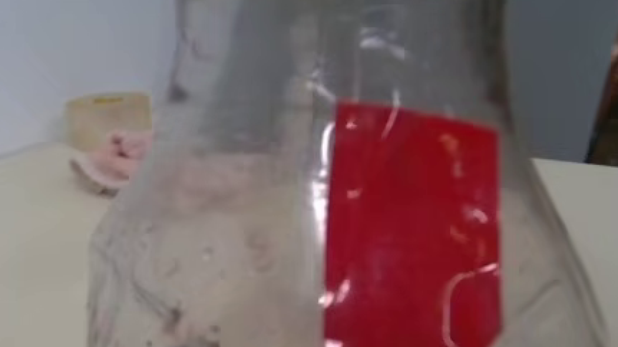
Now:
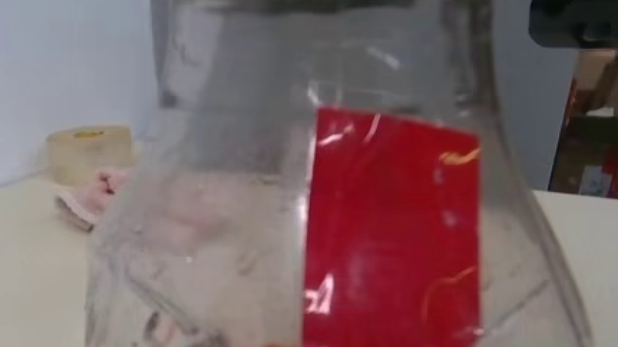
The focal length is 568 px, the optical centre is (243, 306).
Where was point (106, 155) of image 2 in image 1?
[124, 121]
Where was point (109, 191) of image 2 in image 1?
[122, 154]
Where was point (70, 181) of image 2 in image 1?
[86, 146]
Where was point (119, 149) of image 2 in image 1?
[137, 116]
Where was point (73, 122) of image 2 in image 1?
[93, 88]
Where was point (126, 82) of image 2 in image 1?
[148, 49]
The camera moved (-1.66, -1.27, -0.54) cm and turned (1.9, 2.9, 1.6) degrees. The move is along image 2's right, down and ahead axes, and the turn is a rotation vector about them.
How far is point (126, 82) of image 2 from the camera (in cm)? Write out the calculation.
Same point in image 1: (148, 49)
Lens distortion: small
Corrected for the turn = (148, 49) rotated by (-1.9, -2.9, -1.6) degrees = (113, 72)
Parallax in x = 113 - 126 = -13 px
Pixels from centre = 113 - 243 = -130 px
Depth = (focal length * move right - pixels from centre * move ahead) / parallax = (568 * (-1.66) - (-130) * (-0.54)) / (-13) = (-942.88 - 70.2) / (-13) = -1013.08 / (-13) = 77.9 cm
